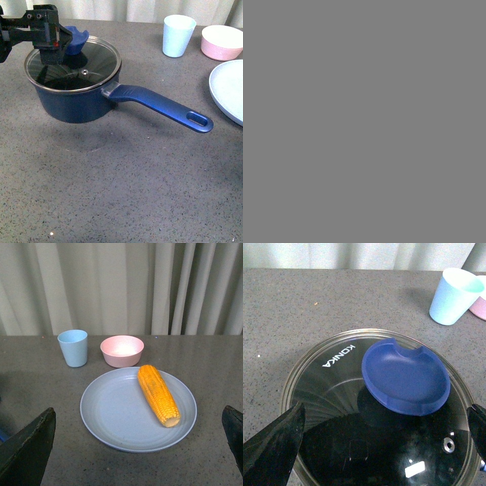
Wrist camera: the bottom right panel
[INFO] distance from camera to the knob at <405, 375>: 138 millimeters.
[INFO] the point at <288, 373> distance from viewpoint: 264 millimeters.
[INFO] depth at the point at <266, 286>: 371 millimeters.
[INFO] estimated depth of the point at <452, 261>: 540 millimeters.
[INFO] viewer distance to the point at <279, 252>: 393 millimeters.
